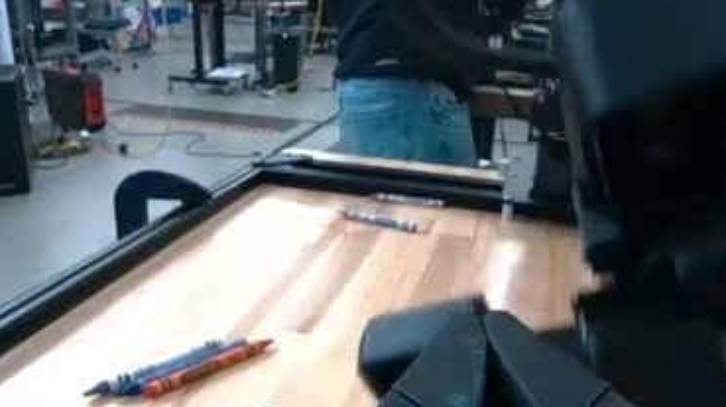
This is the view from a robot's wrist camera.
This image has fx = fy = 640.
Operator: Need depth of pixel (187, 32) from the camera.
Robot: 582.8 cm.
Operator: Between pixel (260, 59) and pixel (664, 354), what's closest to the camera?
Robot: Pixel (664, 354).
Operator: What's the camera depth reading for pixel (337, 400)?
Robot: 40.1 cm.
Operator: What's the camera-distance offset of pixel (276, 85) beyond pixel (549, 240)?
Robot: 520.0 cm.
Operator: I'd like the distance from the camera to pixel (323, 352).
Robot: 45.2 cm.
